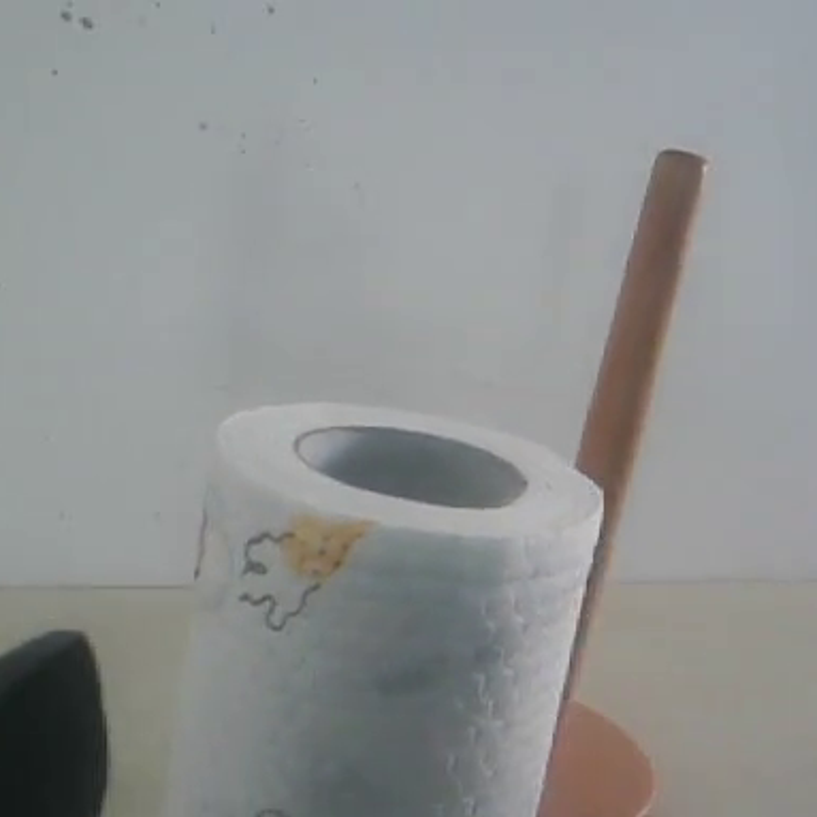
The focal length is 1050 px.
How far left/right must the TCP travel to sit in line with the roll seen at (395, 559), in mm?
Left 25 mm
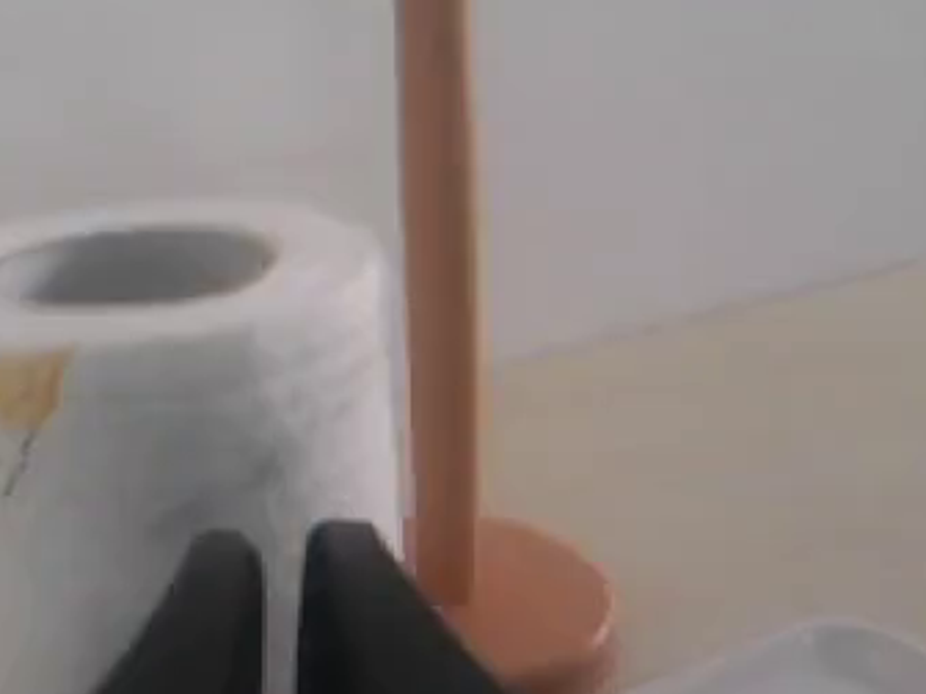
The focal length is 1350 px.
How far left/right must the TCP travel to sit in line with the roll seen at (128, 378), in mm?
Left 22 mm
